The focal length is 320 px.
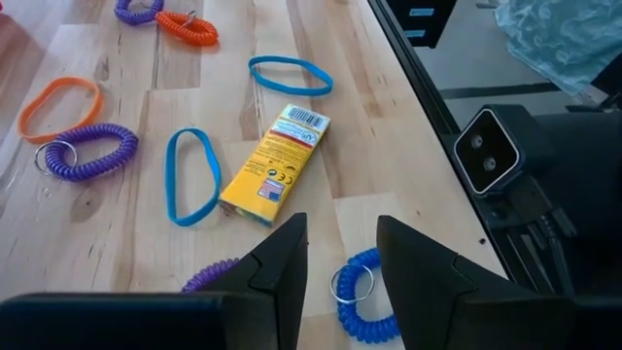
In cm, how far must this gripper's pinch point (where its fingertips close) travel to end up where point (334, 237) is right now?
8.7

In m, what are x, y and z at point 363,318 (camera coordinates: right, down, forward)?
(0.027, 0.076, 0.168)

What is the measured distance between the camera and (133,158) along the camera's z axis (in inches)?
8.54

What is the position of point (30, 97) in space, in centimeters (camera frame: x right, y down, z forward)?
(-22.0, -6.2, 24.3)

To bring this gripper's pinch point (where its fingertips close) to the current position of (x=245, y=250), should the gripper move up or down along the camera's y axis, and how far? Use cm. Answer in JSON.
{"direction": "down", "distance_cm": 2.4}

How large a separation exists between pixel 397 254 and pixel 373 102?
19.9cm

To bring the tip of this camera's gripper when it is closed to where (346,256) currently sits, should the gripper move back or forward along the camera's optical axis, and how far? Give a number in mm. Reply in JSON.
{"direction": "forward", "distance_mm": 79}

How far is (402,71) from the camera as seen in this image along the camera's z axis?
0.29 m

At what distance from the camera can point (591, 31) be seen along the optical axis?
1.54m

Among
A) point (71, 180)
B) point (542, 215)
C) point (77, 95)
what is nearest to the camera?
point (542, 215)

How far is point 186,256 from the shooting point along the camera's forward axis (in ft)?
0.60

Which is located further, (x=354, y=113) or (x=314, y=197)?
(x=354, y=113)

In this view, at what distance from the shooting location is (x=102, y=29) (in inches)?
11.71

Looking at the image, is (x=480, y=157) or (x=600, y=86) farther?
(x=600, y=86)

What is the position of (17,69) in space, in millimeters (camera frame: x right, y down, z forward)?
(-246, -90, 259)

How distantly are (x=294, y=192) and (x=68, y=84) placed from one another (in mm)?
210

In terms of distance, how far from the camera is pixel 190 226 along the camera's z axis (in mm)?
192

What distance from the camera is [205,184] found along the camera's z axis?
0.21 m

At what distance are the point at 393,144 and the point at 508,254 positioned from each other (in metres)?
0.11

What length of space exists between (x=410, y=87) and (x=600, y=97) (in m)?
2.03

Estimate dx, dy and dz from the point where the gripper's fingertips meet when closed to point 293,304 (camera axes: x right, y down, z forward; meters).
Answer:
(-0.015, 0.013, -0.031)

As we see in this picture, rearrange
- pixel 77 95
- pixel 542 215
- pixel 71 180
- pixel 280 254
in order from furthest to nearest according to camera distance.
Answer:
pixel 77 95
pixel 71 180
pixel 542 215
pixel 280 254

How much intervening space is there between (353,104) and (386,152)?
0.05 metres

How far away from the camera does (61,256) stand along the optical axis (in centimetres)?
17.7

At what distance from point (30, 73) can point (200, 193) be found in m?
0.19

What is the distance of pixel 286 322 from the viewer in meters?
0.07

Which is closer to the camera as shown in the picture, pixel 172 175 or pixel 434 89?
pixel 172 175
